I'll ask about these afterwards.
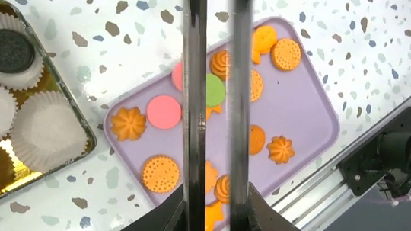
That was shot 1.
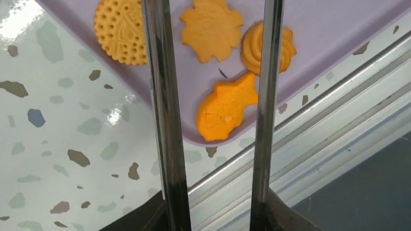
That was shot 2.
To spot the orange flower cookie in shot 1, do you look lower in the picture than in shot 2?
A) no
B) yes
B
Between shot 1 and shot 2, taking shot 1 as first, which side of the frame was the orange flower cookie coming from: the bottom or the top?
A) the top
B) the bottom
B
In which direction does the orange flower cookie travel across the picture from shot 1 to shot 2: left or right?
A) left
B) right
B
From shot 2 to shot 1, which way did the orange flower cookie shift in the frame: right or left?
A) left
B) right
A
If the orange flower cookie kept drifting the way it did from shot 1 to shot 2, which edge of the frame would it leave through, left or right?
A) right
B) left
A
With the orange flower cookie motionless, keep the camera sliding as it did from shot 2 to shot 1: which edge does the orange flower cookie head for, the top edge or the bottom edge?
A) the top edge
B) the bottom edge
B
